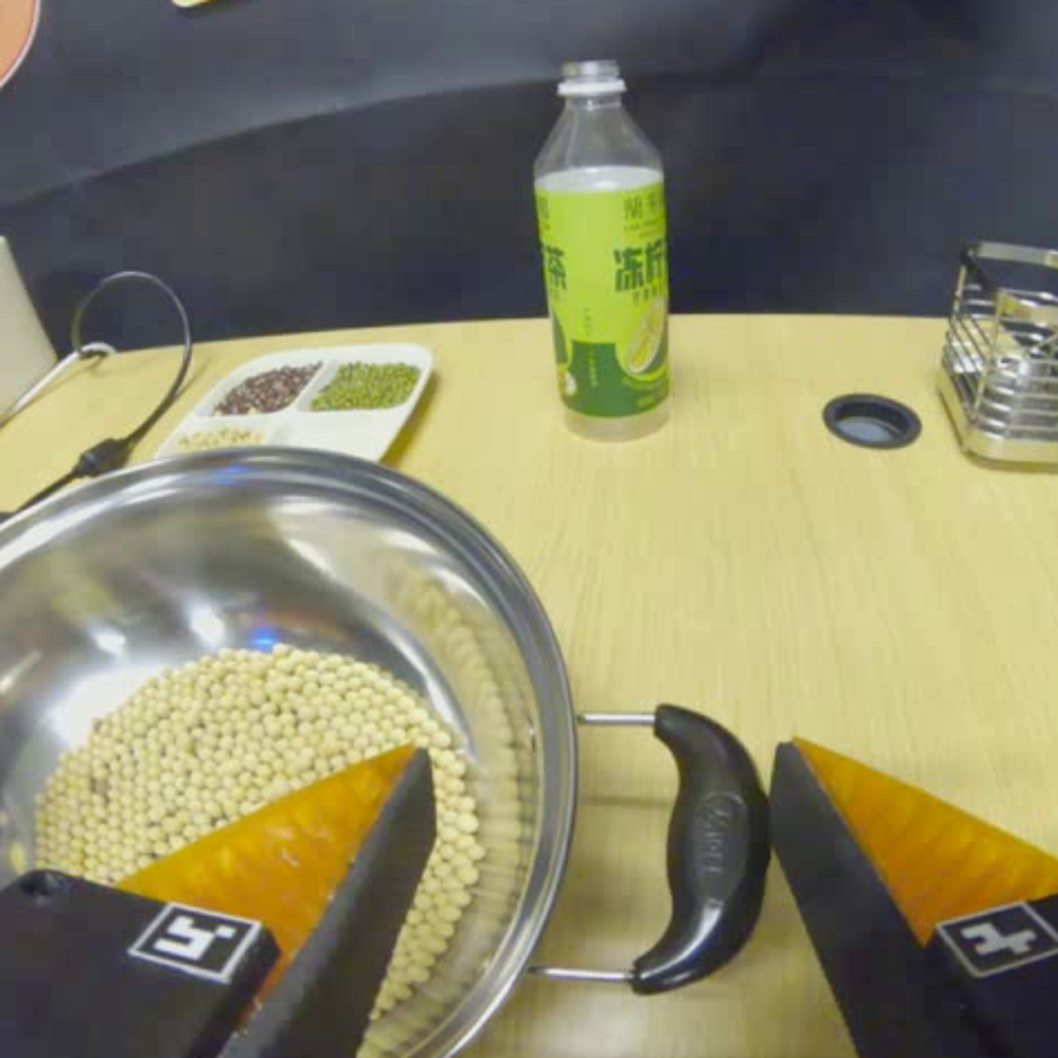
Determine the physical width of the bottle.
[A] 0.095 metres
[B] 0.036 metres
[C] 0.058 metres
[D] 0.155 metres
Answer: C
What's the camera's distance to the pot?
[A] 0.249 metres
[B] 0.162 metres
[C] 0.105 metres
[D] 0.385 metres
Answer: A
